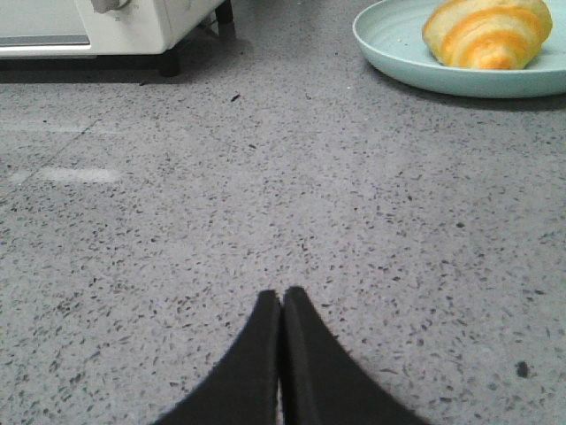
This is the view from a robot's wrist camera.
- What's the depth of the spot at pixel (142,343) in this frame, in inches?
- 6.5 inches
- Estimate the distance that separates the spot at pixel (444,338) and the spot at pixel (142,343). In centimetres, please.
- 11.1 centimetres
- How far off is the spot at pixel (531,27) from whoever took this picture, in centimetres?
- 28.9 centimetres
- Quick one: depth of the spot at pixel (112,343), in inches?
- 6.5 inches
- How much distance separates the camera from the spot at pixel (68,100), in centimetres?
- 34.9 centimetres
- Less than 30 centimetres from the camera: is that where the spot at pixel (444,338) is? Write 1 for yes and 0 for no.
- 1
